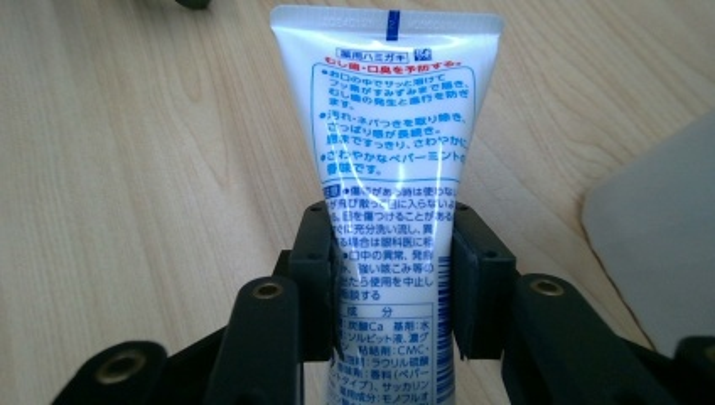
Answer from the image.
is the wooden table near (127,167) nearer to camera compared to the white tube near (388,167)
Nope.
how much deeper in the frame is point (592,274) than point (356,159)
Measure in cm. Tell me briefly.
Roughly 6.7 centimetres.
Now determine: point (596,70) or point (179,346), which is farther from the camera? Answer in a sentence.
Point (596,70), it's more distant.
